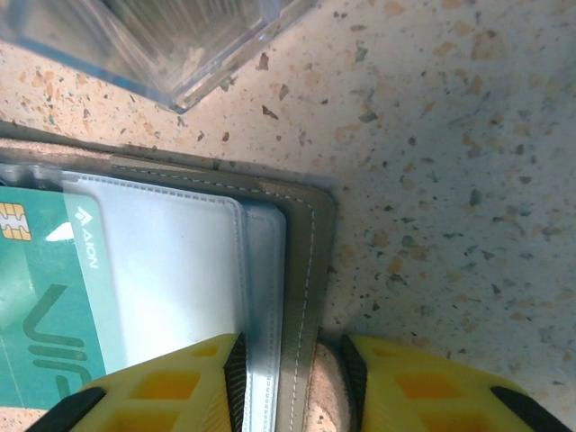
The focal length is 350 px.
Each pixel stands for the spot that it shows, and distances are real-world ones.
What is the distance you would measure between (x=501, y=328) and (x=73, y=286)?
0.113 metres

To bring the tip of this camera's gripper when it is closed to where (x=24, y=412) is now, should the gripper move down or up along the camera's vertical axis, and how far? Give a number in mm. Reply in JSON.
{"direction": "down", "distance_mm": 41}

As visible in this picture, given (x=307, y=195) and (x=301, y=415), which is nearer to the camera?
(x=307, y=195)

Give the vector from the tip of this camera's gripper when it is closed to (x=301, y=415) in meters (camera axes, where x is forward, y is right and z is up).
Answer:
(0.010, 0.002, -0.023)

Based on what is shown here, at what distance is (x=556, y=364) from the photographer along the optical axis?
0.248ft

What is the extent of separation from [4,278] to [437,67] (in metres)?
0.130

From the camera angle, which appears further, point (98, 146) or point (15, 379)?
point (15, 379)

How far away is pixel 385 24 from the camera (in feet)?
0.208

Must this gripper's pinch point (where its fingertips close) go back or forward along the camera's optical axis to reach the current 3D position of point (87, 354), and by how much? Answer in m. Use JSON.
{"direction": "forward", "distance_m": 0.019}

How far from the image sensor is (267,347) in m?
0.095

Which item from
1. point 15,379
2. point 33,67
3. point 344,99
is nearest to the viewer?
point 344,99

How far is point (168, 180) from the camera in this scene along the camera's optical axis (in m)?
0.087

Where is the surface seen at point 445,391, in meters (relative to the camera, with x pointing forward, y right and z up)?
(0.066, 0.029, -0.032)

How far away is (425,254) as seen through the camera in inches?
3.00

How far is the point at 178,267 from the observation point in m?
0.090

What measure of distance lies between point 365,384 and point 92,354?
0.294 feet

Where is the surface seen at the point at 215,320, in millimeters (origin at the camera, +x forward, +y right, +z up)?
(94, -20, -27)

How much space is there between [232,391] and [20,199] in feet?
0.250

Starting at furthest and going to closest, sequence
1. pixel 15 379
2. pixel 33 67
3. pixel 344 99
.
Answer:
pixel 15 379 → pixel 33 67 → pixel 344 99

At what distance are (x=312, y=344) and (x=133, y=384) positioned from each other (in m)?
0.044

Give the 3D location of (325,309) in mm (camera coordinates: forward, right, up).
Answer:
(89, 9, -23)

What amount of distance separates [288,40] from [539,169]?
0.053 meters

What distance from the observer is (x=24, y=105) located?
9.7 cm

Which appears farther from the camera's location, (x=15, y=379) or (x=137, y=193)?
(x=15, y=379)

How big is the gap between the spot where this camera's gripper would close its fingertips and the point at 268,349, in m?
0.007

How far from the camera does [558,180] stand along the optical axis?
0.063 m

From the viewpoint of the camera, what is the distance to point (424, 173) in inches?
2.77
